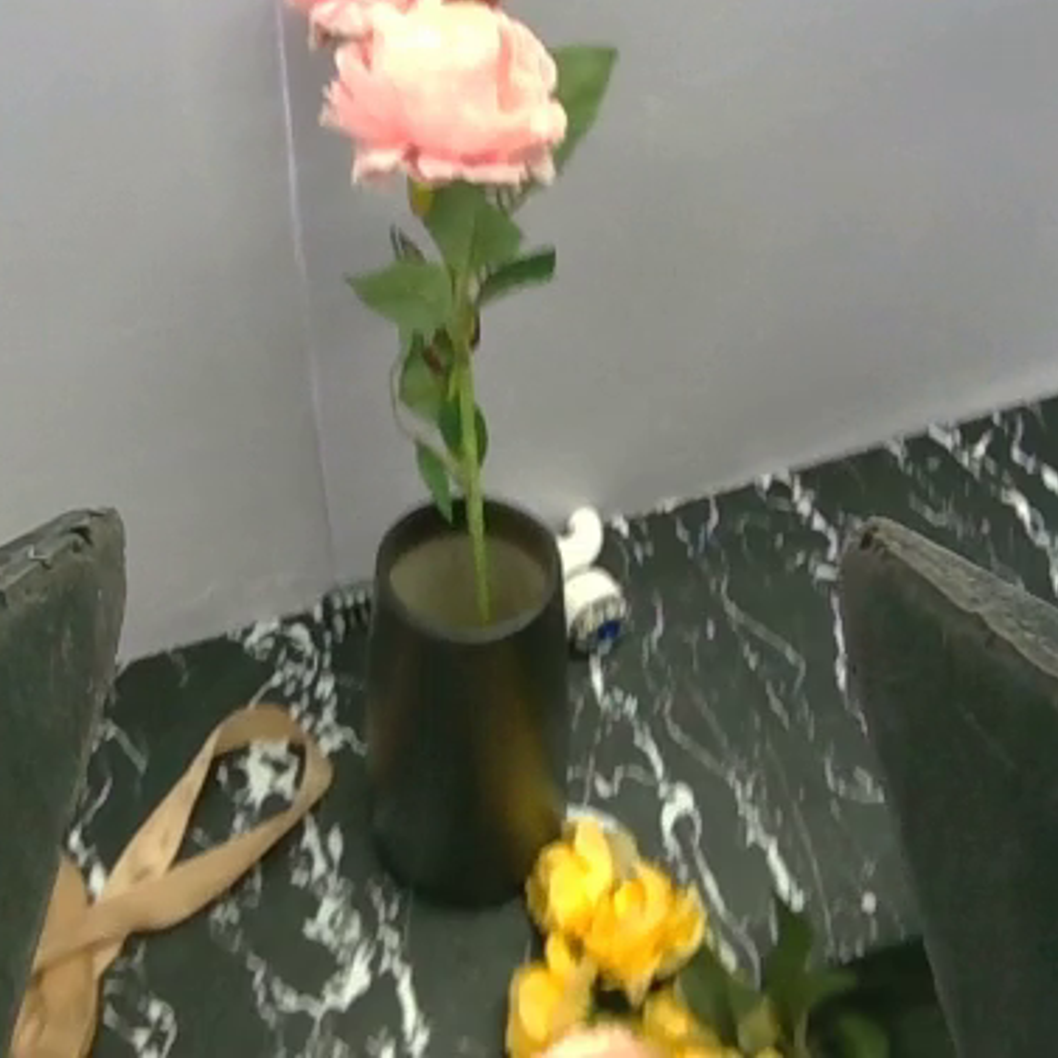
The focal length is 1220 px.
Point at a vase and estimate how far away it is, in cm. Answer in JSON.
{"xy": [464, 691], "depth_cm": 46.2}
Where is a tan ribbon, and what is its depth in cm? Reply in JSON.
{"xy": [158, 891], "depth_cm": 58.1}
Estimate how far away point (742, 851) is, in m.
0.60
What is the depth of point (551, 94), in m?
0.39
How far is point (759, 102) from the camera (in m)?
0.57
